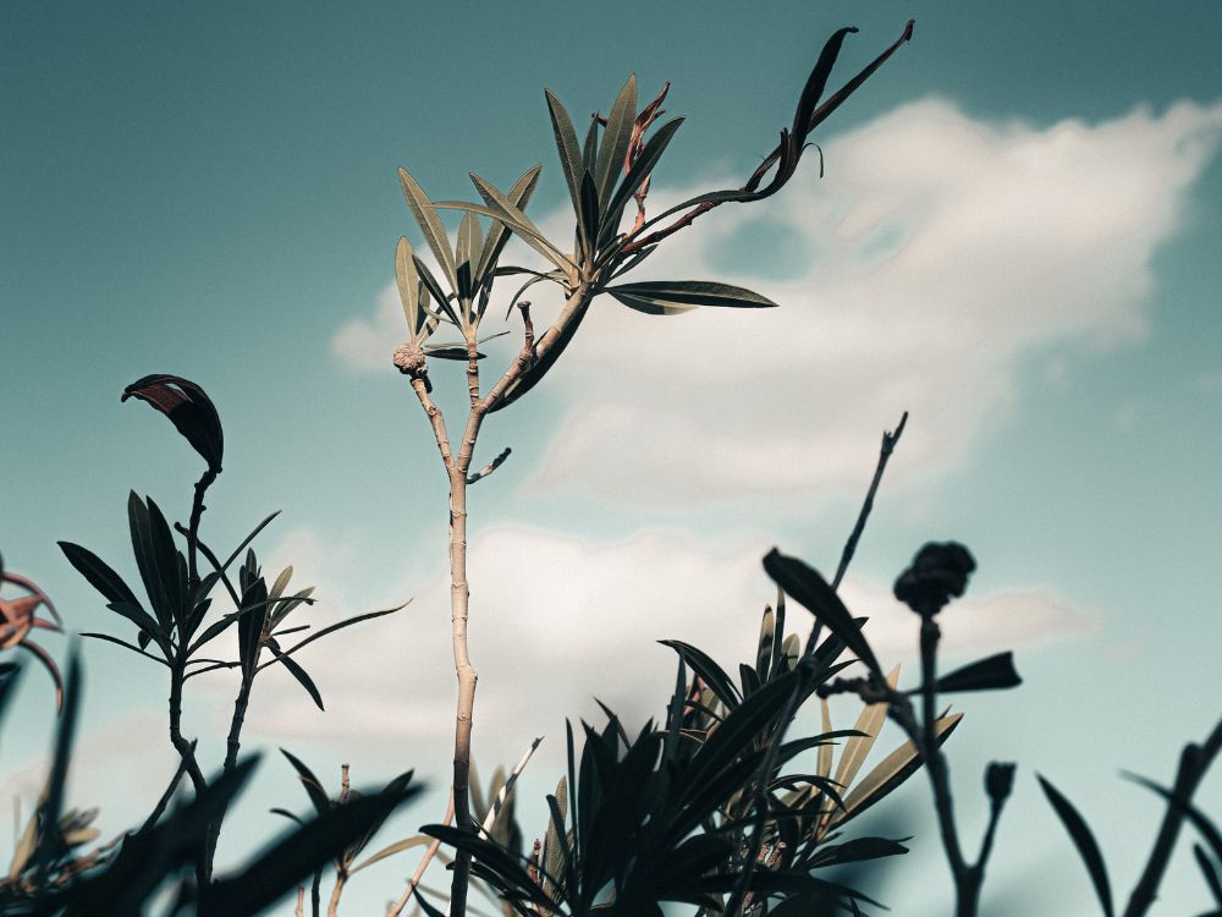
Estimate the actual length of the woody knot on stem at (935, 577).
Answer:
Maybe 33 mm.
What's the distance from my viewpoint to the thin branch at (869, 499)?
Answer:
Depth: 621 mm.
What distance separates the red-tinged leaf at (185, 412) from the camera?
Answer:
902 mm, roughly.
